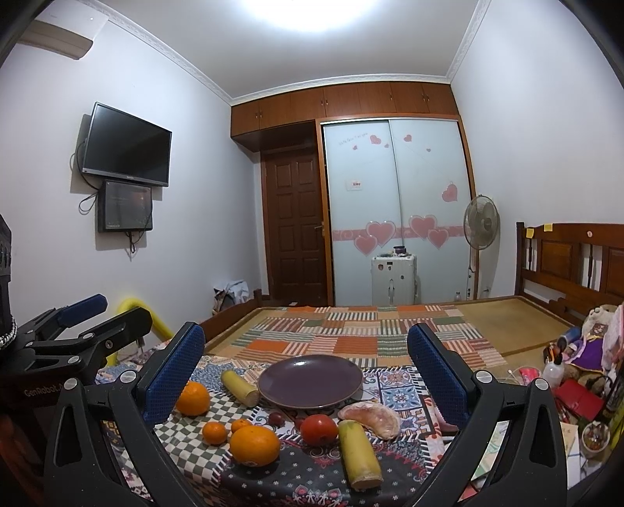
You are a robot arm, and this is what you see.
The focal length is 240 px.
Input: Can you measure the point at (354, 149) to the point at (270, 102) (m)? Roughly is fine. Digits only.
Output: 1.1
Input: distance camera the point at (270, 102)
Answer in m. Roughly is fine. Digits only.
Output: 2.3
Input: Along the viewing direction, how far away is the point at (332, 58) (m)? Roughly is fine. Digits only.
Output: 1.7
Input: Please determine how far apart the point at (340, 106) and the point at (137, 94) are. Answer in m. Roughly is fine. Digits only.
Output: 1.9
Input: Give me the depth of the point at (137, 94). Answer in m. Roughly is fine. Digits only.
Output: 1.1
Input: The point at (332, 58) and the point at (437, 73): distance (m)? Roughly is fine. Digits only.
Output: 1.2
